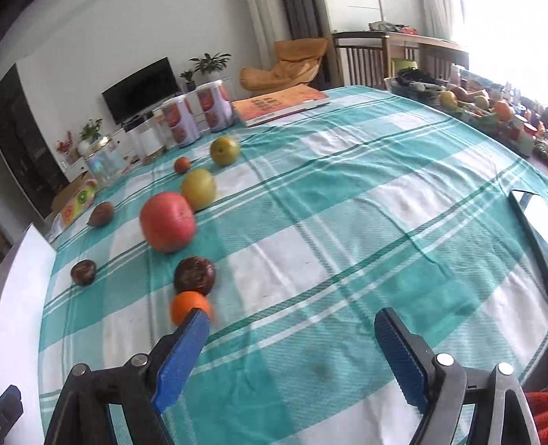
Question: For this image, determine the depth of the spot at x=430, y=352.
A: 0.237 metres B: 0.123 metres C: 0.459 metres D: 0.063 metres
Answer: D: 0.063 metres

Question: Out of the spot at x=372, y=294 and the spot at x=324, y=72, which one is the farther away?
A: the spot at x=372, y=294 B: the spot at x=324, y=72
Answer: B: the spot at x=324, y=72

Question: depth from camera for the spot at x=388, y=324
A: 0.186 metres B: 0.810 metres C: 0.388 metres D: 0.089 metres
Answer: D: 0.089 metres

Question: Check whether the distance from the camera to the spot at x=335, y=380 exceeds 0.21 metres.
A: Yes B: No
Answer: B: No

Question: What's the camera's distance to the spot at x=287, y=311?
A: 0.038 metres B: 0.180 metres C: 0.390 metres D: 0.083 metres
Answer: B: 0.180 metres

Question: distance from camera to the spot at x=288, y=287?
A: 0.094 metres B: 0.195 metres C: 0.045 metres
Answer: B: 0.195 metres

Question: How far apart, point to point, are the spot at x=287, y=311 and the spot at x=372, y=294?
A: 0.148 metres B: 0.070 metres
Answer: B: 0.070 metres

